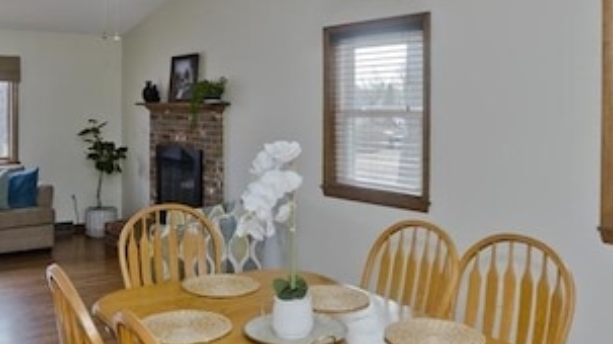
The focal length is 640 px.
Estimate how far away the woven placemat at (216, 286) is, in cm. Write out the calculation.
Opposite edges: (181, 285), (260, 285)
Physical span ≈ 30.9 cm
Apparent span = 260 − 181 = 79 px
Distance from the camera = focal length × physical span ÷ apparent span = 640 × 30.9 ÷ 79 = 250.3 cm
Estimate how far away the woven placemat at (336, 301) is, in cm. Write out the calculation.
Opposite edges: (311, 299), (370, 299)
Physical span ≈ 21.5 cm
Apparent span = 370 − 311 = 59 px
Distance from the camera = focal length × physical span ÷ apparent span = 640 × 21.5 ÷ 59 = 233.2 cm
